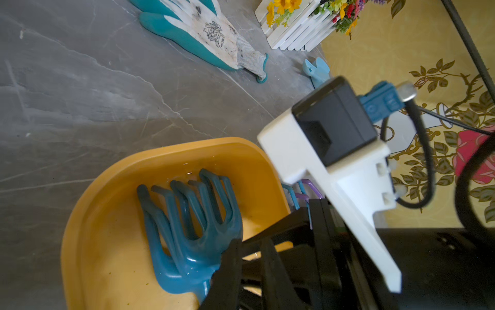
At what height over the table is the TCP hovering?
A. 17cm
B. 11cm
B
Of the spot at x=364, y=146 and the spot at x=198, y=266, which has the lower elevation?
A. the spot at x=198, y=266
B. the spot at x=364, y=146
A
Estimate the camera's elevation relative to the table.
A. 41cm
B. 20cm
B
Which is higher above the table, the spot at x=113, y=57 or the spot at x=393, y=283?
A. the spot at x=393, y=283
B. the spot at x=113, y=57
A
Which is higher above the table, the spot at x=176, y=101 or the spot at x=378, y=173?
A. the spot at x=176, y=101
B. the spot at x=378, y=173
B
